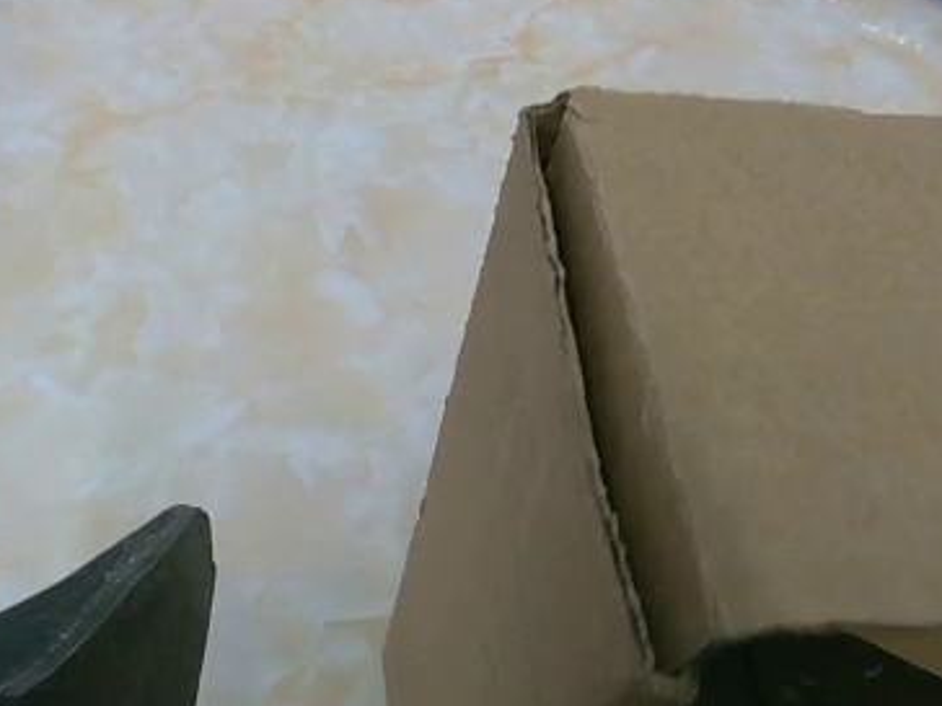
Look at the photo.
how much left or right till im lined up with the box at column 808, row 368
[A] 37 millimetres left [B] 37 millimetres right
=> B
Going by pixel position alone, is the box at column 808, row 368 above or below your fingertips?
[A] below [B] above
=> B
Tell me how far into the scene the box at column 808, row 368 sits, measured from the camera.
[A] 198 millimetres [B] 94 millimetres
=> B
